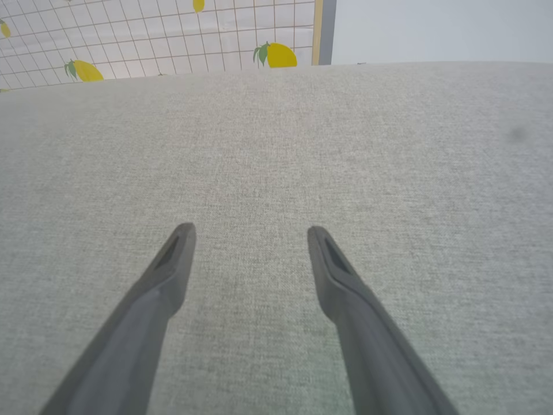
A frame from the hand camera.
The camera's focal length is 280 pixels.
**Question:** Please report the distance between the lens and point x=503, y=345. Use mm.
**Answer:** about 117 millimetres

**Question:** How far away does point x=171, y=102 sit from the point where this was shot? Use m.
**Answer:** about 0.260 metres

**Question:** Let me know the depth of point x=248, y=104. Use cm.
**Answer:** about 25.0 centimetres

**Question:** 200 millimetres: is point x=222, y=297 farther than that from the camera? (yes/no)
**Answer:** no

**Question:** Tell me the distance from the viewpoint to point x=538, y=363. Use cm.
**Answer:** about 11.3 centimetres

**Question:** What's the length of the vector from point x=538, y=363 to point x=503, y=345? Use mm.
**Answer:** about 13 millimetres

